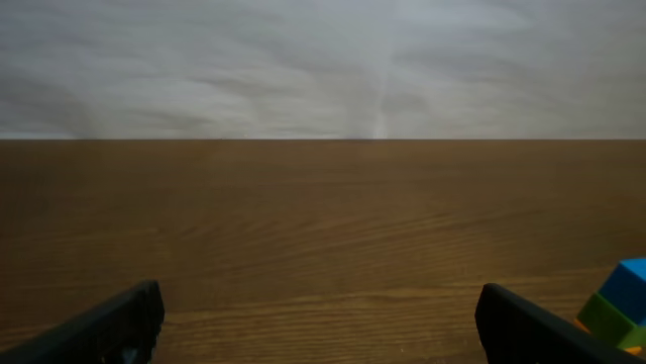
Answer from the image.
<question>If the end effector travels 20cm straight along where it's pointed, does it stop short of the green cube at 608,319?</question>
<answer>no</answer>
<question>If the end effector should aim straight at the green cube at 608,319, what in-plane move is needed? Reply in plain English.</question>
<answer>19.1cm right and 10.5cm down.</answer>
